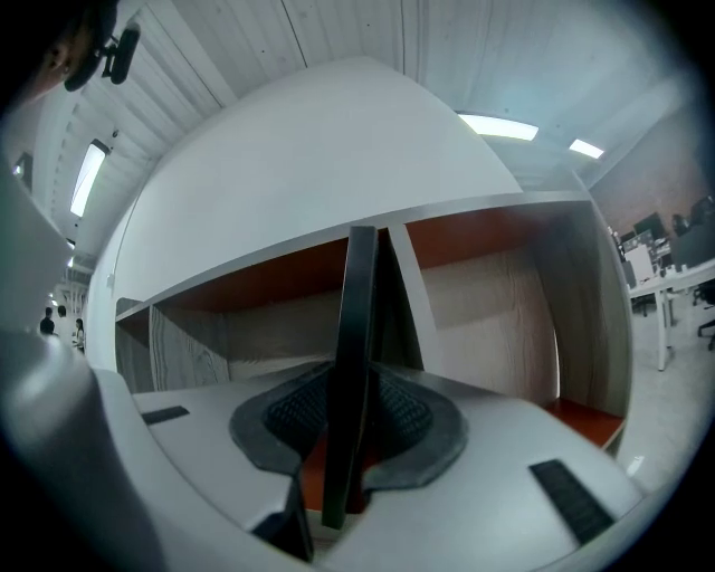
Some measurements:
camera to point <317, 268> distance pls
Somewhere near 16 centimetres.
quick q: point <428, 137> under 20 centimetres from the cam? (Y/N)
N.
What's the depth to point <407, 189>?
Estimated at 27 centimetres.
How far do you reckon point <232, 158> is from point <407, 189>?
Around 58 centimetres.
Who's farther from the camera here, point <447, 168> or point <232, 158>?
Point <232, 158> is the more distant one.
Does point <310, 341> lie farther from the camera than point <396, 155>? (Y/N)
N.
